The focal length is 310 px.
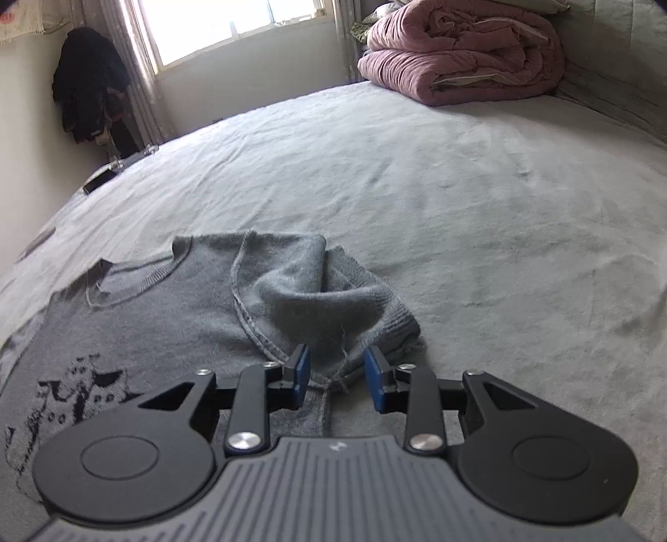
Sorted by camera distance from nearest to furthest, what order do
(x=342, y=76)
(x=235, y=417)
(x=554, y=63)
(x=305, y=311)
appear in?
(x=235, y=417)
(x=305, y=311)
(x=554, y=63)
(x=342, y=76)

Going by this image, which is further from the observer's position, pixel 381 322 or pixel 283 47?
pixel 283 47

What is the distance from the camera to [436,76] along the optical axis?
607 mm

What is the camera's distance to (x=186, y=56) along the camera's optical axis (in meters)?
1.72

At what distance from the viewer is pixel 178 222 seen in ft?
1.39

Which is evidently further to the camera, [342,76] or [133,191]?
[342,76]

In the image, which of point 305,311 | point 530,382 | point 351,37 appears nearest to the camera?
point 530,382

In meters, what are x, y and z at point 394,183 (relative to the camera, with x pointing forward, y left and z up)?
(0.362, -0.072, 0.115)

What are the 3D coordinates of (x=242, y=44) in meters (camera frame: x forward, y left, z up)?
(1.733, 0.687, 1.710)

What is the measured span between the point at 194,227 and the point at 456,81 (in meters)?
0.68

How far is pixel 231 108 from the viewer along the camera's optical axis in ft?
6.60

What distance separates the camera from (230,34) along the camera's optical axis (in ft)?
5.72

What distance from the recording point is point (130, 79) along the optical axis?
5.168 ft

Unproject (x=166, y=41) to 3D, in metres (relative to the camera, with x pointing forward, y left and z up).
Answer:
(1.665, 1.365, 1.904)

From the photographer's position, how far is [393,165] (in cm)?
40.3

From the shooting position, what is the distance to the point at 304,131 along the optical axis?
2.144ft

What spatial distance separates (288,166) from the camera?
48.4 centimetres

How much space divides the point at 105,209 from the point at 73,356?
607 millimetres

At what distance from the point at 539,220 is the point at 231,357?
0.30 metres

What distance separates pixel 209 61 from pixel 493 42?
2.08 metres

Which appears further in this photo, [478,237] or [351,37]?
[351,37]

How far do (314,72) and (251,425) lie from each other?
2.39 metres

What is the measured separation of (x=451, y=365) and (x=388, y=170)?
0.30 metres
